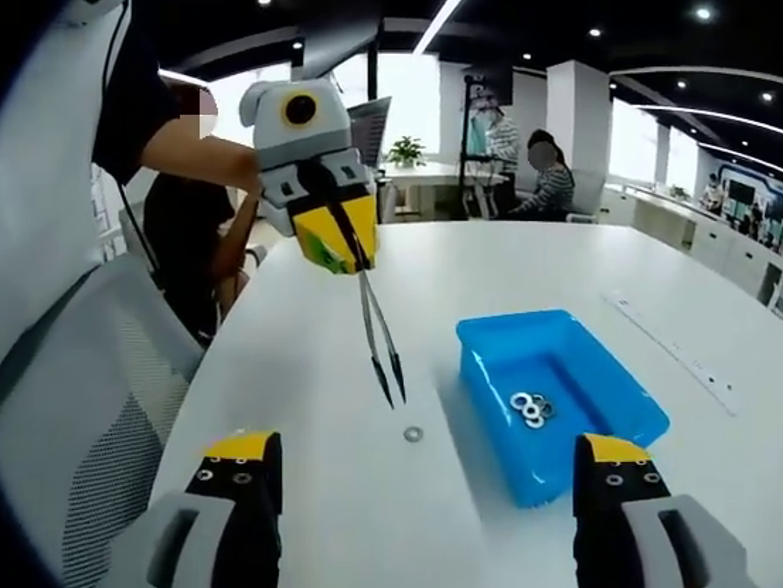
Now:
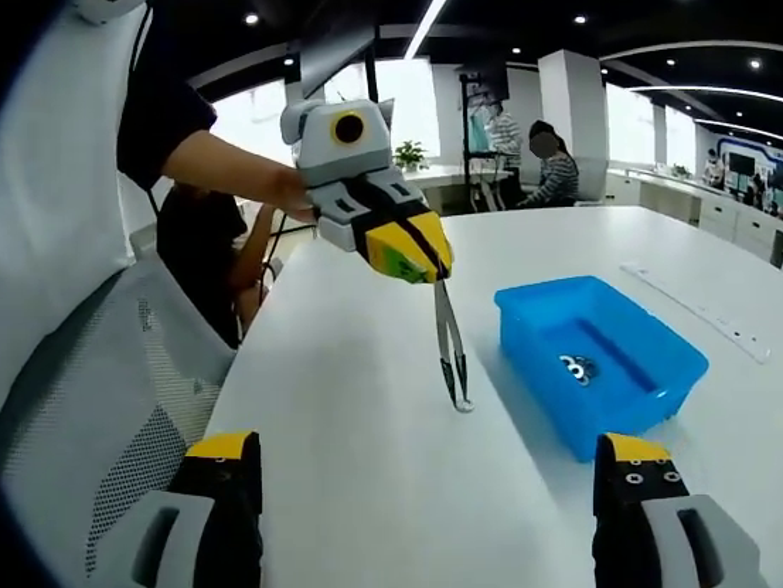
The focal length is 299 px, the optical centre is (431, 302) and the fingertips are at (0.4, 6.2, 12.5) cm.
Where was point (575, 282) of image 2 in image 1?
[544, 316]
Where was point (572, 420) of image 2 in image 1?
[516, 467]
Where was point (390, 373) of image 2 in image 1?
[344, 385]
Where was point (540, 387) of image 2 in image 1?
[490, 426]
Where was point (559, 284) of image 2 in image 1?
[527, 316]
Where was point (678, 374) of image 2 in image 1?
[638, 428]
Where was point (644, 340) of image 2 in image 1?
[607, 386]
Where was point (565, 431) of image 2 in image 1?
[510, 475]
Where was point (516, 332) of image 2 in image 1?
[473, 365]
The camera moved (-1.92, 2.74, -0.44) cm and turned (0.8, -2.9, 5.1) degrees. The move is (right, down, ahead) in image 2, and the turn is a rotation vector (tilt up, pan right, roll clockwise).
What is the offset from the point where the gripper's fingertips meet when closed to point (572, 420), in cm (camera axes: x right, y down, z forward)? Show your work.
Same point in image 1: (516, 467)
Lens distortion: too large to triangulate
Depth ≈ 16.7 cm
Right of the camera ≈ 9.1 cm
Down from the camera ≈ 7.6 cm
From the fingertips = (right, down, depth) - fingertips = (9.1, 7.6, 16.7) - (0.4, 6.2, 12.5) = (8.7, 1.4, 4.2) cm
Between the fingers? no
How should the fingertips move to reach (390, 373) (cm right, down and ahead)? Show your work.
Same point in image 1: (344, 385)
Lens distortion: too large to triangulate
Depth ≈ 26.4 cm
Right of the camera ≈ -3.7 cm
Down from the camera ≈ 6.4 cm
From the fingertips = (right, down, depth) - fingertips = (-3.7, 6.4, 26.4) - (0.4, 6.2, 12.5) = (-4.1, 0.2, 13.9) cm
Between the fingers? no
